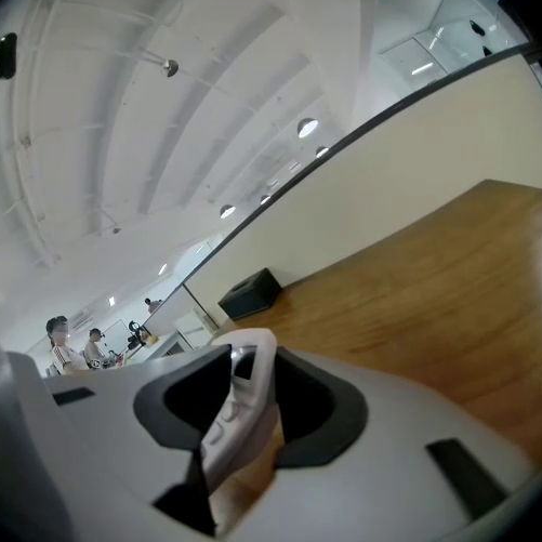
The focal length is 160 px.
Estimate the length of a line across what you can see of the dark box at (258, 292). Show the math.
Physical size ≈ 22.5 cm
Edge pixels: (225, 313), (277, 281)
Apparent size = √((277 − 225)² + (313 − 281)²) = 61 px
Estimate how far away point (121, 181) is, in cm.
257.1
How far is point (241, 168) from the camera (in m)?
4.529
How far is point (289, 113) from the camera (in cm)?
319.5
